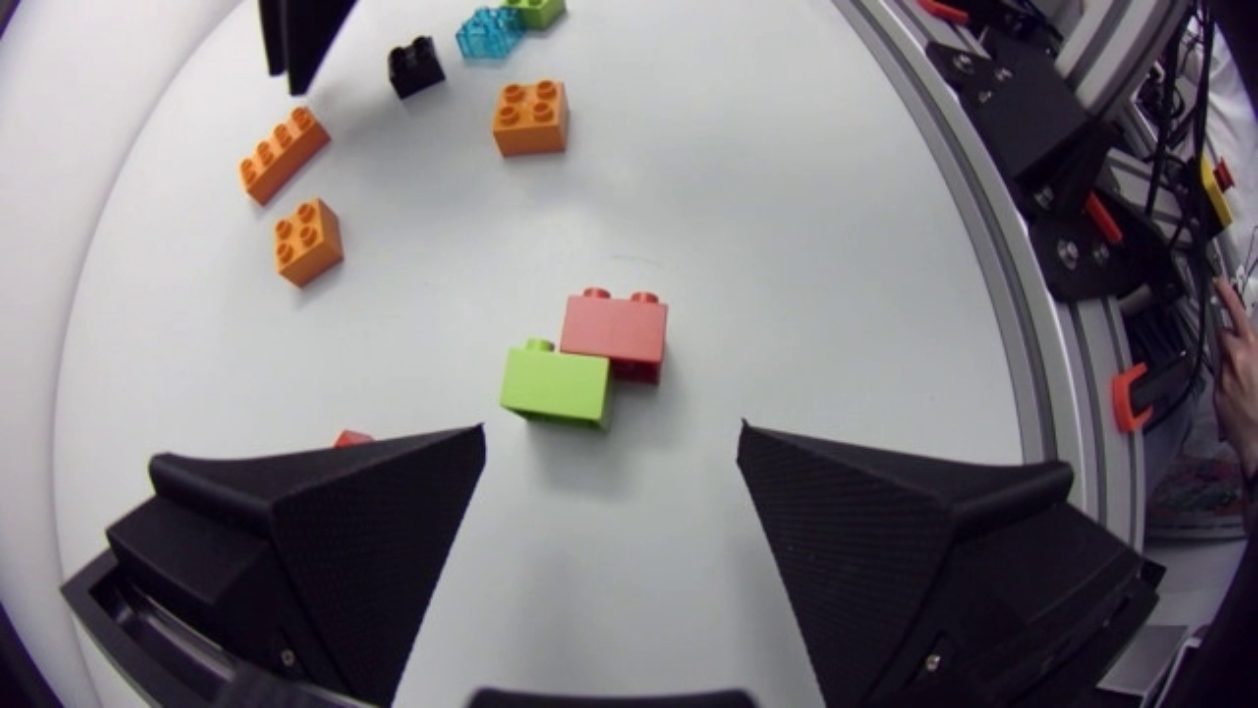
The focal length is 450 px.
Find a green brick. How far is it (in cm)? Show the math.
Location: (553, 382)
Edges: (504, 376), (608, 388)
Size in pixels = sqrt((608 - 504)**2 + (388 - 376)**2) = 105 px
Physical size ~ 3.1 cm
Depth = focal length * physical size / size in pixels = 450 * 3.1 / 105 = 13.3 cm
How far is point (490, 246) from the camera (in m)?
0.185
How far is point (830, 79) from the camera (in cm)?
21.0
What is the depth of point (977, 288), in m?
0.161
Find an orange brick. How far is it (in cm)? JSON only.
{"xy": [299, 138], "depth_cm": 20.7}
